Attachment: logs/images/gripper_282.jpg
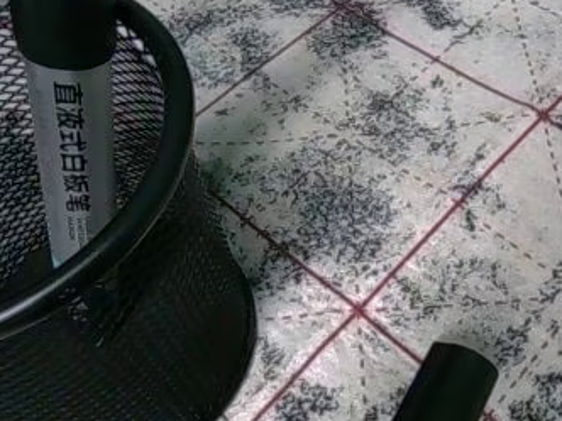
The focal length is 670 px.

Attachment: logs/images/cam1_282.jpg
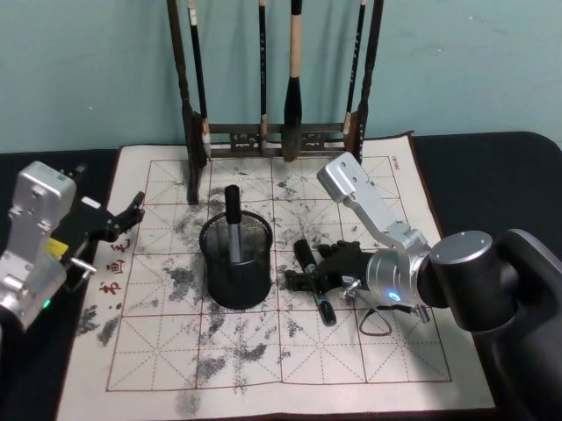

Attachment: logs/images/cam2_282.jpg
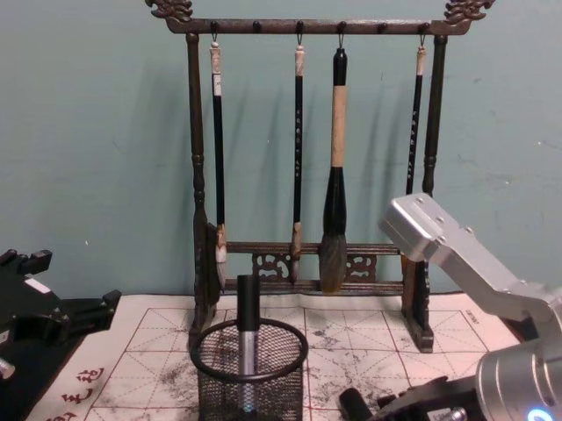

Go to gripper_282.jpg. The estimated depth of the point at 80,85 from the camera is 0.136 m.
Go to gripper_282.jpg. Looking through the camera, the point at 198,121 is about 0.248 m away.
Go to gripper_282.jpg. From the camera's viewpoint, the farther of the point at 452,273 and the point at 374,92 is the point at 374,92.
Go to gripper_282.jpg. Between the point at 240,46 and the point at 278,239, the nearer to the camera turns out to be the point at 278,239.
